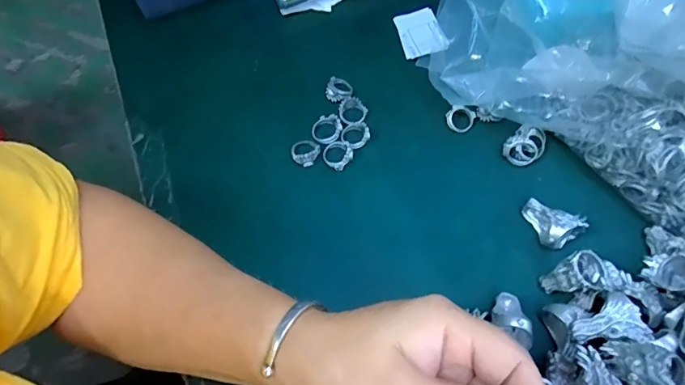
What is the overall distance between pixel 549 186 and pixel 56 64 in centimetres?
164.5

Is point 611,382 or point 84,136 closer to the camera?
point 611,382

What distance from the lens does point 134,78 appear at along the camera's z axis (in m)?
0.400

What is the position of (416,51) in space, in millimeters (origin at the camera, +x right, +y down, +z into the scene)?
(64, -122, 403)

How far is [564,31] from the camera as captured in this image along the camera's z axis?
0.309 metres

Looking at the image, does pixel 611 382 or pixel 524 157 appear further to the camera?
pixel 524 157

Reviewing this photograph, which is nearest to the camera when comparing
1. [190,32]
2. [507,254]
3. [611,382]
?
[611,382]

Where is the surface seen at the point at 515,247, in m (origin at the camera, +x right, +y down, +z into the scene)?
(0.118, 0.037, 0.317)

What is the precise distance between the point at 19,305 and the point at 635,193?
36.3 cm

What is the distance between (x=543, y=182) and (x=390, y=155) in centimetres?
11.2

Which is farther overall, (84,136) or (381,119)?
(84,136)

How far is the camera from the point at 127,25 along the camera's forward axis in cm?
41.6

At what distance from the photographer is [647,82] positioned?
0.318 m

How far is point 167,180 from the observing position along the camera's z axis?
353 mm

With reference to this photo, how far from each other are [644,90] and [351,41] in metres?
0.232

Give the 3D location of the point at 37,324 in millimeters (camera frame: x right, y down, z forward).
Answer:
(-155, 67, 237)

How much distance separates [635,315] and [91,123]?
5.048 ft

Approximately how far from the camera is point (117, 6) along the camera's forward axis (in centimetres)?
41.2

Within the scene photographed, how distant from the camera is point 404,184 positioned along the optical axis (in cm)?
33.8

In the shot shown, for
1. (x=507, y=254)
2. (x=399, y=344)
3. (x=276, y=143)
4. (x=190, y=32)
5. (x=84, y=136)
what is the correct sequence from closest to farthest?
(x=399, y=344), (x=507, y=254), (x=276, y=143), (x=190, y=32), (x=84, y=136)

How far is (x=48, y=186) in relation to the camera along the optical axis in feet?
0.776

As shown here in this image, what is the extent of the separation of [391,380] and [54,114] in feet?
5.148

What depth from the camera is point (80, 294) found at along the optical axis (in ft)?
0.804
